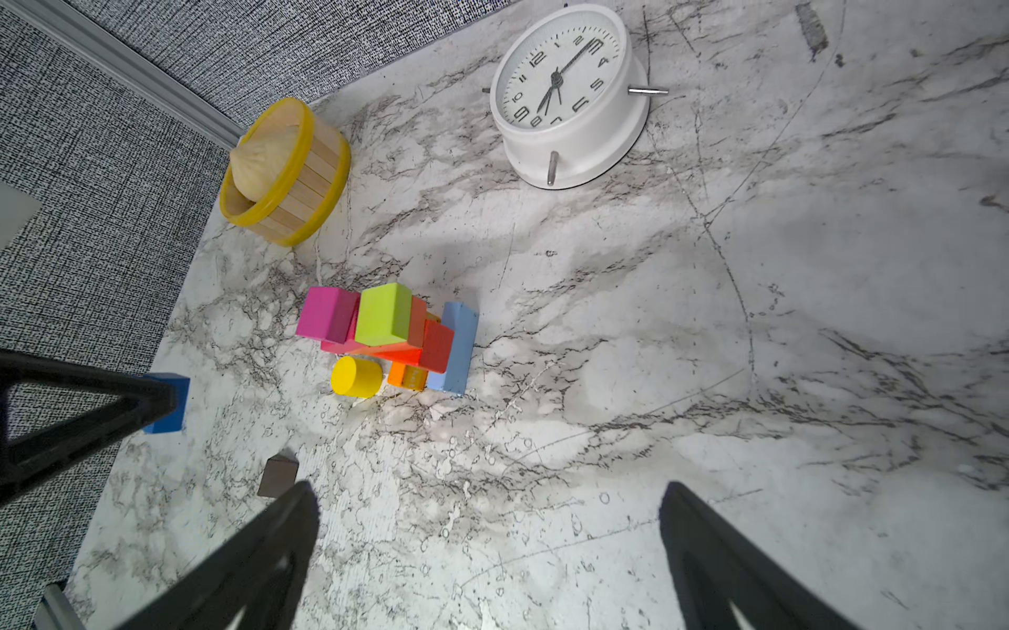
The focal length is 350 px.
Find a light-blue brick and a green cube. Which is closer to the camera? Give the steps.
Light-blue brick: at (460, 318), depth ≈ 25.7 cm
Green cube: at (383, 311), depth ≈ 20.5 cm
Comparison: 20.5 < 25.7
Closer to the camera: green cube
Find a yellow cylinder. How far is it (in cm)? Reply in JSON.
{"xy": [355, 379], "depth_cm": 28.6}
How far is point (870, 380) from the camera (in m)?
0.163
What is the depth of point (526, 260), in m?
0.274
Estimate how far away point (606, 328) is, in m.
0.229
